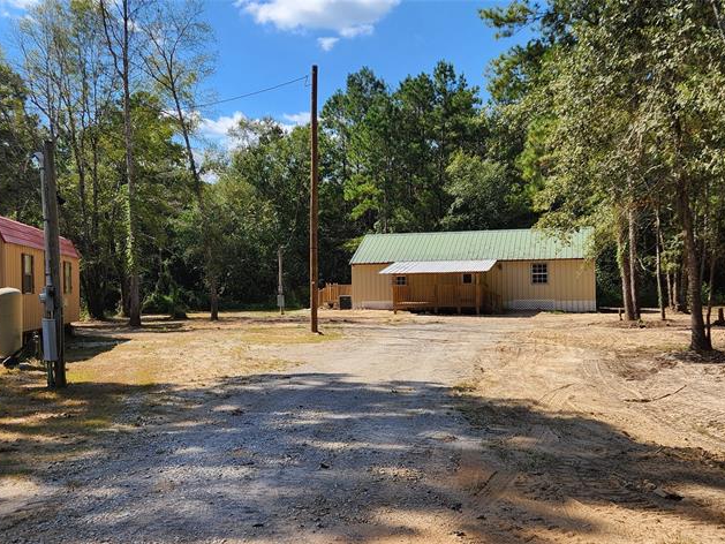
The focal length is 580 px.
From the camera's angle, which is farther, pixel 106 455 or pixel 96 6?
pixel 96 6

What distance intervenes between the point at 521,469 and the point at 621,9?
7947 mm

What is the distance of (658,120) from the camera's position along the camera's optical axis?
8.89 meters

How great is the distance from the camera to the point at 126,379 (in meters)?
8.55

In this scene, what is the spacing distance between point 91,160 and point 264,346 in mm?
16457

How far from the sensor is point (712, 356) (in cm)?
1048

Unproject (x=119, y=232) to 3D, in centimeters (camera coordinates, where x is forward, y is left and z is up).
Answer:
(2400, 1022, 166)

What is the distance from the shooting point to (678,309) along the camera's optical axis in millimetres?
23334

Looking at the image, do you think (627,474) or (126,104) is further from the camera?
(126,104)

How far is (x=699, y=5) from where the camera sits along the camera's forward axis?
8313 mm

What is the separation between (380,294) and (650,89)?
2023cm

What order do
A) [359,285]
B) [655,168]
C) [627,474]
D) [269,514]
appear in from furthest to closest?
[359,285]
[655,168]
[627,474]
[269,514]

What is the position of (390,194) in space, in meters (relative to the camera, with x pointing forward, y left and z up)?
(41.40, -1.89, 5.48)

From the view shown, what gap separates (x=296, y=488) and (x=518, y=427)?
268cm

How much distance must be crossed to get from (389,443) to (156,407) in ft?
10.1

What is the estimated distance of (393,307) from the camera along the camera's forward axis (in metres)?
26.6

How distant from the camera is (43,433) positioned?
5461 millimetres

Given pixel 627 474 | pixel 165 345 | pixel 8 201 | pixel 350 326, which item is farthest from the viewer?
pixel 8 201

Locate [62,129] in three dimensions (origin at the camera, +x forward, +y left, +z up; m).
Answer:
(23.39, 12.33, 5.84)

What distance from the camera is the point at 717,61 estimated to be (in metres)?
7.94

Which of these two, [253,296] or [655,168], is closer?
[655,168]

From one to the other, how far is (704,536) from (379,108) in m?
40.4

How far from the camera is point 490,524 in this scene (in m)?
3.39
